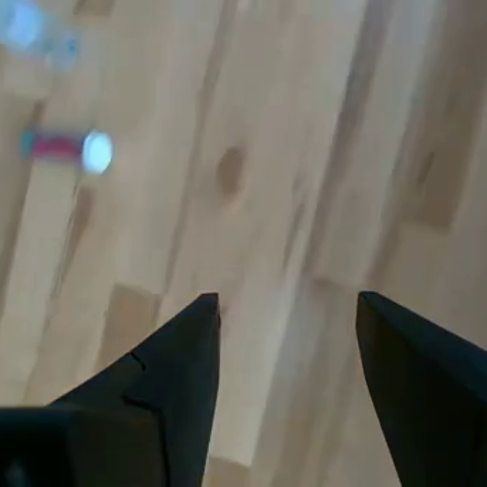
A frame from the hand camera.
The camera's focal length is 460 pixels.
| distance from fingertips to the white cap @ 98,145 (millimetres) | 271 |
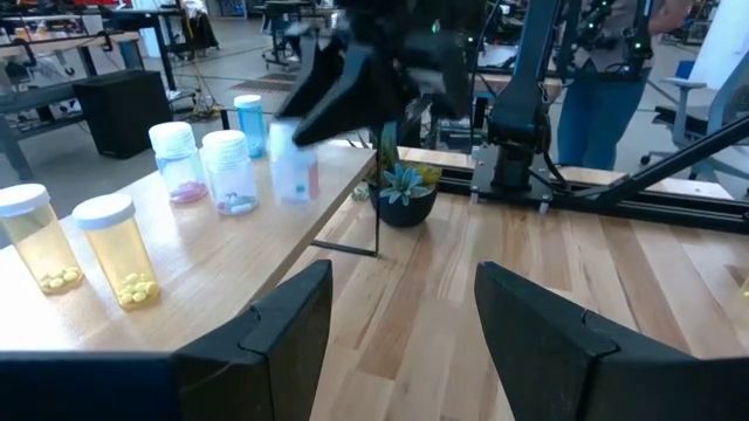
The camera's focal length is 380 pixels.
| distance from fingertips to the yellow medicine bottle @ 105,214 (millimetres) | 168 |
